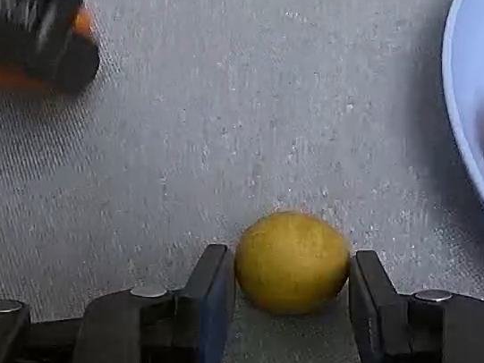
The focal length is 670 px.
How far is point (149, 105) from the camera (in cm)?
21.5
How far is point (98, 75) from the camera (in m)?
0.223
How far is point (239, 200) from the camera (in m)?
0.193
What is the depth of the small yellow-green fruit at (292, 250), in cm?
14.8
